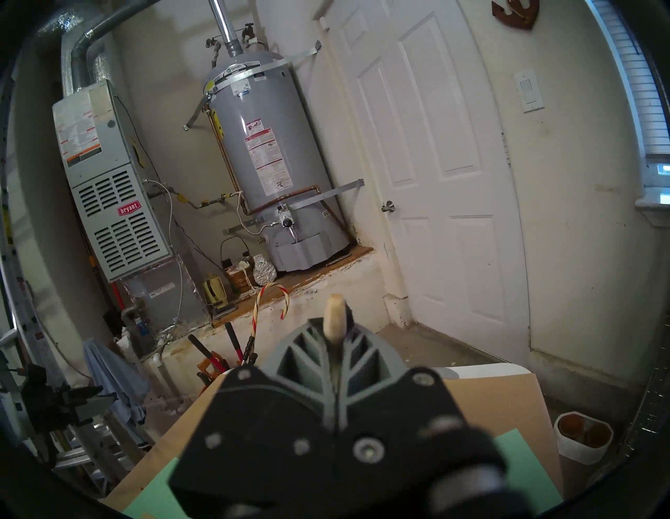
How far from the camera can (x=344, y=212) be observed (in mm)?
1956

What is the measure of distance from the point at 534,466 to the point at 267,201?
165.1 cm

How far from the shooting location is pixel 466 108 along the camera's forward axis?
0.861 metres

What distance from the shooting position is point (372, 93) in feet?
4.090

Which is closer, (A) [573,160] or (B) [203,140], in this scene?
(A) [573,160]

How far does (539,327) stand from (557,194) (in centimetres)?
54.6

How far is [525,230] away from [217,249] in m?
2.013

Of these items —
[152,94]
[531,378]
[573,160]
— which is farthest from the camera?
[152,94]

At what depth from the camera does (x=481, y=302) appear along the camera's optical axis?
1.177 metres

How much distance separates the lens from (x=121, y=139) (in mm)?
1089

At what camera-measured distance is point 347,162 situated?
1.645 metres

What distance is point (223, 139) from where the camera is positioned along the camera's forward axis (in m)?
1.610

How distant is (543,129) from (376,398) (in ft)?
3.041

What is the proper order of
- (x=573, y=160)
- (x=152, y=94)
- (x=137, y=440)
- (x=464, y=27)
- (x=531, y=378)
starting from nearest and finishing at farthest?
(x=531, y=378) → (x=573, y=160) → (x=464, y=27) → (x=137, y=440) → (x=152, y=94)

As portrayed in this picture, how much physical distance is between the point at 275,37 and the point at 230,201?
1338mm

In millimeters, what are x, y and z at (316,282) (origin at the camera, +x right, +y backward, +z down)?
(-102, -1605, 186)

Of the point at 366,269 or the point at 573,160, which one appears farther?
the point at 366,269

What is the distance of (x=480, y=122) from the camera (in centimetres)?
83.7

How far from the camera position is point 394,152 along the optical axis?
4.258 ft

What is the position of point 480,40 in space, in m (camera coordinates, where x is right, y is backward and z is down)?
(0.473, -0.672, -0.678)

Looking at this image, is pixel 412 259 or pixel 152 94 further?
pixel 152 94

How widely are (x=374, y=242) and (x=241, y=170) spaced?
1.018 m

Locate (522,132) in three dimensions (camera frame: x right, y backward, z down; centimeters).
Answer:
(59.6, -70.5, -37.7)
